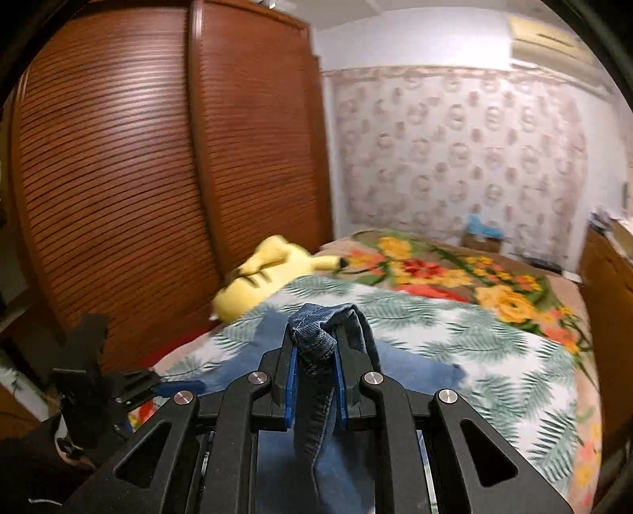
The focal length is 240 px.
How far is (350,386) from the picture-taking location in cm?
7.7

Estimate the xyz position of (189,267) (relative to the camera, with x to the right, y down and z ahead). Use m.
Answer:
(-0.478, -0.014, 0.860)

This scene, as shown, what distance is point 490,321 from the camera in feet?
1.359

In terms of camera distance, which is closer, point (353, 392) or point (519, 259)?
point (353, 392)

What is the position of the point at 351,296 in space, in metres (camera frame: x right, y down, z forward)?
(0.086, 0.059, 0.559)

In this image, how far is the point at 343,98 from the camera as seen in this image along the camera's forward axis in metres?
1.856

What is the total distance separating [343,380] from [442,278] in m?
1.136

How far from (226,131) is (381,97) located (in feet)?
5.191

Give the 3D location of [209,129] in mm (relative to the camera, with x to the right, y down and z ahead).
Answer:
(-384, -523, 742)

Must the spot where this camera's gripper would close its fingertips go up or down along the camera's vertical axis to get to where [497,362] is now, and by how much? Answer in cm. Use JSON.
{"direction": "down", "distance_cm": 12.9}

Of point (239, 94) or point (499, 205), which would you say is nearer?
point (239, 94)

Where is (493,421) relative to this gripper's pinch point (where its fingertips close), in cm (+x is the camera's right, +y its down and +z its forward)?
(26.5, 18.7, 11.0)

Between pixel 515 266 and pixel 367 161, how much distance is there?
1.534 meters

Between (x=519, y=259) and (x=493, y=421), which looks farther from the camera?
(x=519, y=259)

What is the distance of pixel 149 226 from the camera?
2.276 ft

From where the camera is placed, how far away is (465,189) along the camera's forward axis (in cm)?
165.1

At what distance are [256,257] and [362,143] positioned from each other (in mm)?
1726

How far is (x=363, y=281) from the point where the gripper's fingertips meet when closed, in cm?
97.0

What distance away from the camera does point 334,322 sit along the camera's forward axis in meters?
0.114

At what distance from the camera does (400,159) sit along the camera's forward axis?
1867 mm

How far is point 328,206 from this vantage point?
1.454m

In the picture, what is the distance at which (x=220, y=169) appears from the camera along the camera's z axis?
835 mm

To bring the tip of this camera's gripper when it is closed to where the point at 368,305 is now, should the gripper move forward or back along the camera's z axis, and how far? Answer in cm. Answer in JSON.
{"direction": "forward", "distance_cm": 39.5}

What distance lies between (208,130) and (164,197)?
0.294 m

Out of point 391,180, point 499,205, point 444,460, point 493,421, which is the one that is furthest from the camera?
point 391,180

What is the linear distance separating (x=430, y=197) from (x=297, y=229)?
129.2 cm

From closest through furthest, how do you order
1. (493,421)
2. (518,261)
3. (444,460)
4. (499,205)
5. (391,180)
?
(444,460)
(493,421)
(518,261)
(499,205)
(391,180)
